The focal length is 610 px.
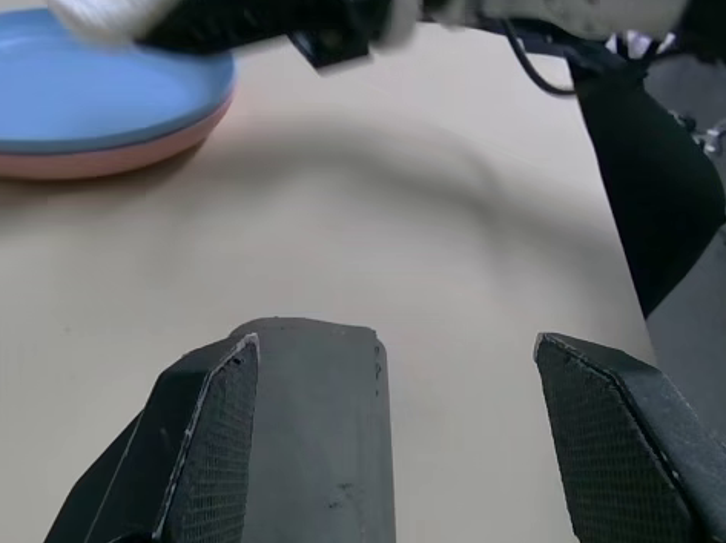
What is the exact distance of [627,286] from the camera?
308 millimetres

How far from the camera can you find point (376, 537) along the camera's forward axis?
0.517 feet

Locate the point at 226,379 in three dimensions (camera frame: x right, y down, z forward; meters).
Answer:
(-0.019, 0.015, 0.084)

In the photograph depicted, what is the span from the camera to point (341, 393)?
7.69 inches

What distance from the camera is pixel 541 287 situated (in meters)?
0.30

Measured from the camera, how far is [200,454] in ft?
0.23

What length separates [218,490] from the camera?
0.243ft

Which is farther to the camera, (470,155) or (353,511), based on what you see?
(470,155)

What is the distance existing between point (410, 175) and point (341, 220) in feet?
0.22

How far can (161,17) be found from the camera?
24.8 cm

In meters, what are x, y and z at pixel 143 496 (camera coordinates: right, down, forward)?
(-0.023, 0.023, 0.061)

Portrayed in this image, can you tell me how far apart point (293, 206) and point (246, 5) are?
99 millimetres

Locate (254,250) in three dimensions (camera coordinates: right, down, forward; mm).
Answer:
(-51, -10, 287)

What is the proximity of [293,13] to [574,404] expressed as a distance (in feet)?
0.76

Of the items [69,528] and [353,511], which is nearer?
[69,528]

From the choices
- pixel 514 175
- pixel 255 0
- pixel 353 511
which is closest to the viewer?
pixel 353 511

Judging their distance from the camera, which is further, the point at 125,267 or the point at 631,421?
the point at 125,267

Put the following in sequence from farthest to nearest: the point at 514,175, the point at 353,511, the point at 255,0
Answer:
the point at 514,175 → the point at 255,0 → the point at 353,511

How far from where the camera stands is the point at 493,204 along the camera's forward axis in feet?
1.15

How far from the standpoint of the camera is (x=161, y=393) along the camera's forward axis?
0.245 ft

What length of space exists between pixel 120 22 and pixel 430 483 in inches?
8.33

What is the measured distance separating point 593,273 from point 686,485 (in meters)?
0.27
